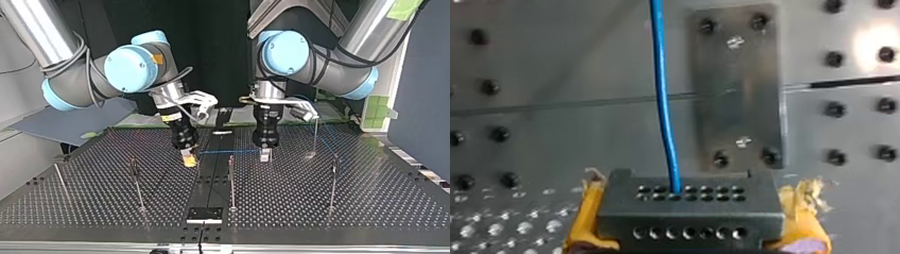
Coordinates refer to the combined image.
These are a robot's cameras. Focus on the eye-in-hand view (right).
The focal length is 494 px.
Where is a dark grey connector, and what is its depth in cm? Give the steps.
Position in the image: (687, 223)
Opposite edges: (600, 209), (783, 213)
Apparent size = √((783 - 600)² + (213 - 209)²) = 183 px
Physical size ≈ 4.3 cm
Depth = focal length · physical size / apparent size = 494 · 4.3 / 183 = 11.6 cm
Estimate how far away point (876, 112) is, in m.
0.31
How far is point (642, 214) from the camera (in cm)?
11.3
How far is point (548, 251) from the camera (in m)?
0.34
